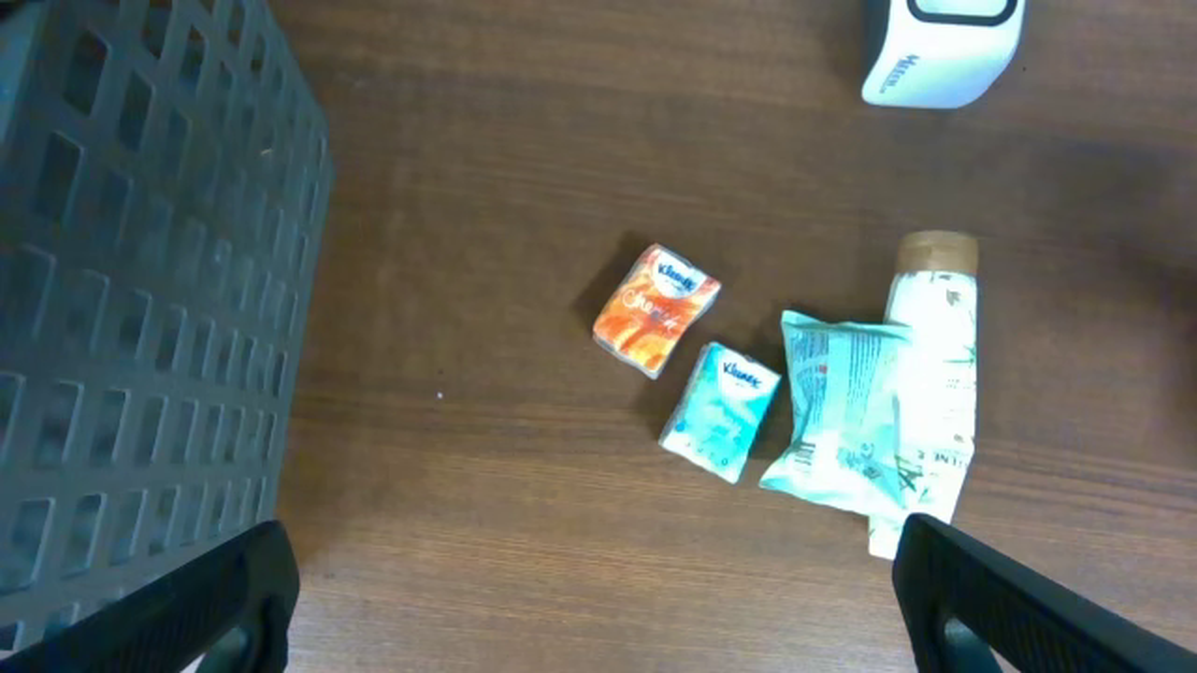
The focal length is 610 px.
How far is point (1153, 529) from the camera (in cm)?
40.2
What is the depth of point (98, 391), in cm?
20.9
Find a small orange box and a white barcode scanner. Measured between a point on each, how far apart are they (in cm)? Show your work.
Small orange box: at (663, 298), depth ≈ 39.6 cm
White barcode scanner: at (941, 43), depth ≈ 40.2 cm
Difference in the image plane ≈ 25.4 cm
Depth difference = 40.2 − 39.6 = 0.6 cm
Distance = √(difference in the image plane² + depth difference²) = √(25.4² + 0.6²) = 25.4 cm
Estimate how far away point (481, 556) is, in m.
0.386
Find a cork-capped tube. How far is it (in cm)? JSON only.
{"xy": [932, 251], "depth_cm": 38.9}
